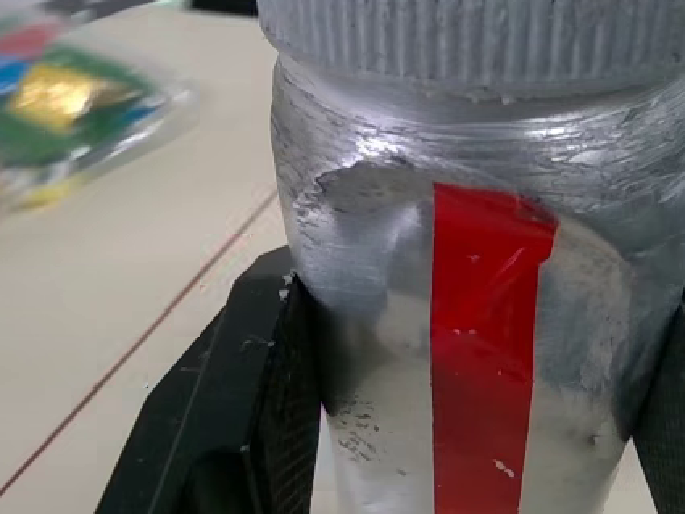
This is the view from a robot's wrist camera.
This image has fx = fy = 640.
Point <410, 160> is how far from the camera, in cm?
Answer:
Approximately 5.9cm
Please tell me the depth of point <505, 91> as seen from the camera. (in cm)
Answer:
Approximately 5.3cm
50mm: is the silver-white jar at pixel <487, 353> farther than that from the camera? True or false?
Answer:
True
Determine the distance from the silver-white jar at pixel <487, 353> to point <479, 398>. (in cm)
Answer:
Approximately 0.7cm
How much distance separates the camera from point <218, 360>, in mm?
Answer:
Approximately 69mm
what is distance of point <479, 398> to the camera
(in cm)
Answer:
Approximately 7.0cm
